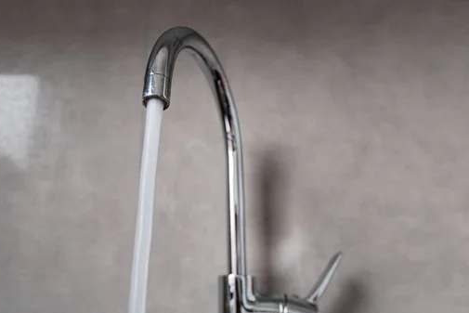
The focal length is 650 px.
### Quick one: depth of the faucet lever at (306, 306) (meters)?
Approx. 0.612 m

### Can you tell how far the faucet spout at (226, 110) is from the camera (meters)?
Approx. 0.648 m

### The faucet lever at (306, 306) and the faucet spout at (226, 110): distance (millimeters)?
Approx. 205 mm

